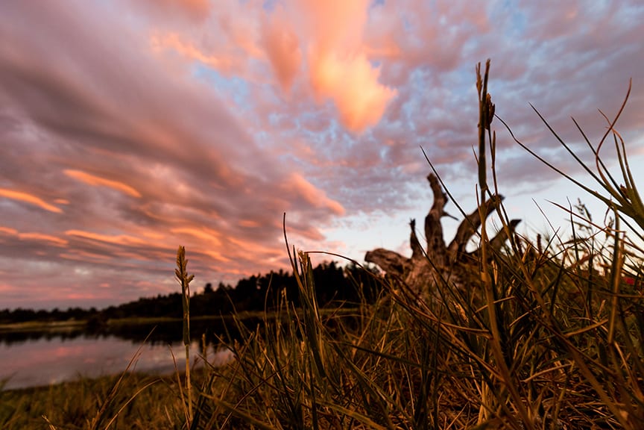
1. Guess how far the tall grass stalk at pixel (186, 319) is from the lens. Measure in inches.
26.0 inches
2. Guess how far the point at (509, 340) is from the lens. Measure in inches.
25.3 inches
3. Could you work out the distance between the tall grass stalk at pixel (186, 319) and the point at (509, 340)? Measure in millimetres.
535 millimetres
